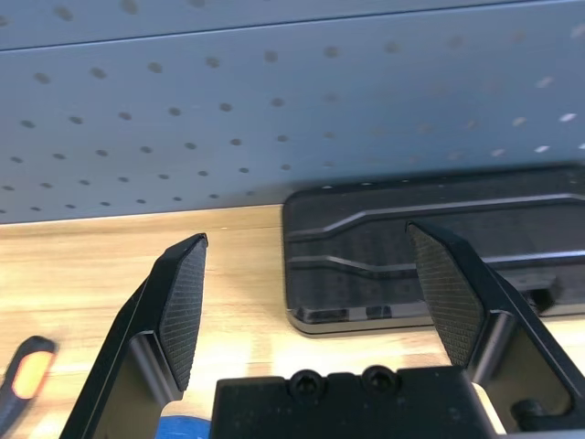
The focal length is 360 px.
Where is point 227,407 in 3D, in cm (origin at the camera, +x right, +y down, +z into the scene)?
(-1.1, 3.3, 6.2)

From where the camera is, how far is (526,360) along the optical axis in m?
0.077

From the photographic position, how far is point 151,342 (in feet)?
0.251

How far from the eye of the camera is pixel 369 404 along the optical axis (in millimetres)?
62

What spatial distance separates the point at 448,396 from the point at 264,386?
0.032m

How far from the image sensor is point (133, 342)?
0.074m

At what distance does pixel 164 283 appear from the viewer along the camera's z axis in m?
0.089

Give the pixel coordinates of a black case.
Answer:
(388,242)

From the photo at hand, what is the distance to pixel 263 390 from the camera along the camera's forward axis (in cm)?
6.5

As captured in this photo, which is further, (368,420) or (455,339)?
(455,339)

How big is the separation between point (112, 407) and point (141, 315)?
0.020m

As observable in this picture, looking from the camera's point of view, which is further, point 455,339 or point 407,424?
point 455,339

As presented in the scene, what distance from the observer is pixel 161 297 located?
0.085m

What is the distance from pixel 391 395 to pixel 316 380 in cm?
1.3

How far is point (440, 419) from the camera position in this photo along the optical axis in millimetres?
59

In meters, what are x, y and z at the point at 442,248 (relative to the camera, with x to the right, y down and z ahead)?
(0.045, 0.009, 0.105)
